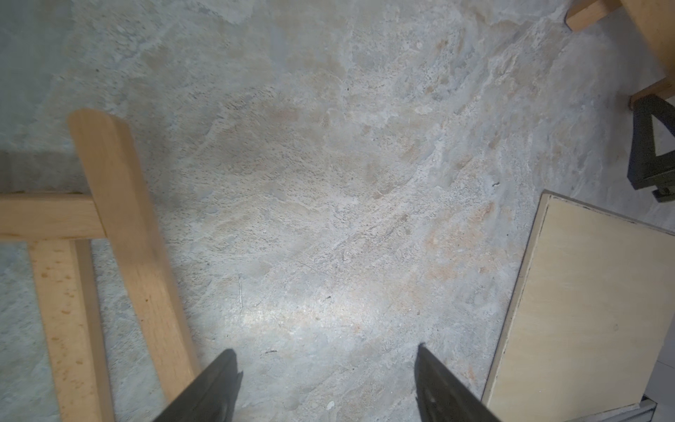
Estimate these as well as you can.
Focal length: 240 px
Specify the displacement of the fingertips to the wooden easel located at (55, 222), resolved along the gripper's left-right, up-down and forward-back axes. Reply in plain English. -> Along the gripper's own axes, the wooden easel located at (55, 222) is offset from the fingertips by 5.0 inches to the left, 1.5 inches up and 1.4 inches forward.
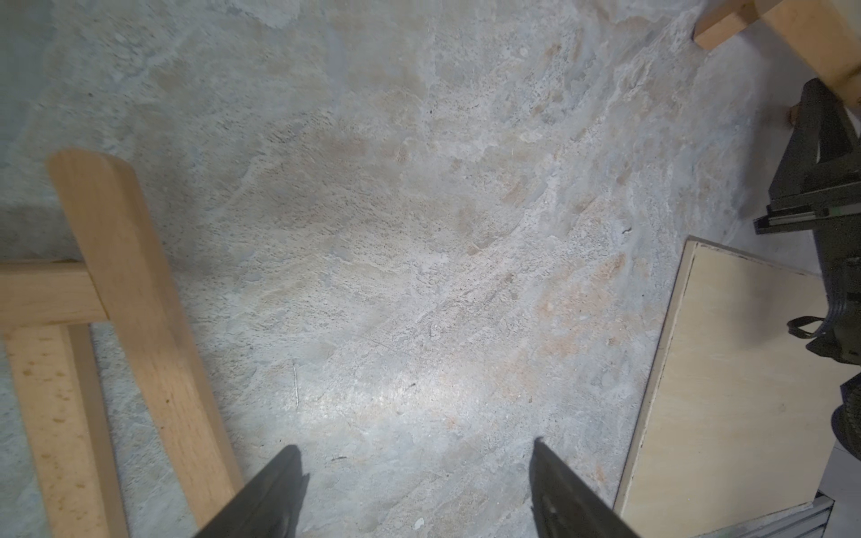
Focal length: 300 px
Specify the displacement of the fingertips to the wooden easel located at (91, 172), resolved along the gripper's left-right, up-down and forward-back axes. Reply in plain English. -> Along the gripper's own axes, the wooden easel located at (91, 172) is offset from the fingertips by 4.3 inches to the left, 2.9 inches up and 1.7 inches forward.
